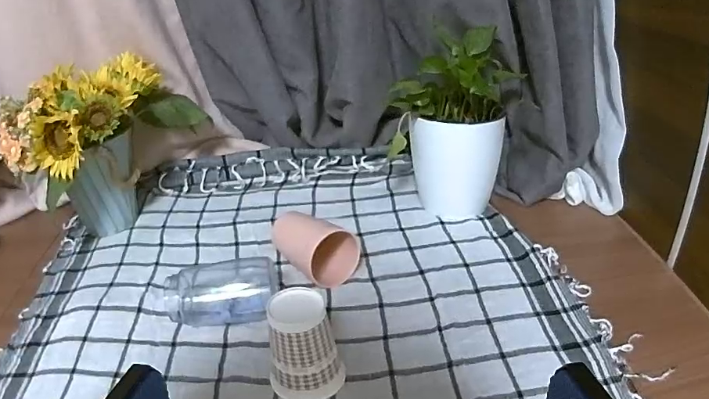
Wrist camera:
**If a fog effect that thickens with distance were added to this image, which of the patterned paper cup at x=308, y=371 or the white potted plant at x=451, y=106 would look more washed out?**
the white potted plant

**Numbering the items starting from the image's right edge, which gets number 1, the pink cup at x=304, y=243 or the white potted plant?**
the white potted plant

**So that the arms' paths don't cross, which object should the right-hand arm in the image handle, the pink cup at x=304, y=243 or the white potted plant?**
the white potted plant

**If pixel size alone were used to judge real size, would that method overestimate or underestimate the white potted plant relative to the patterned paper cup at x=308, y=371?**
underestimate

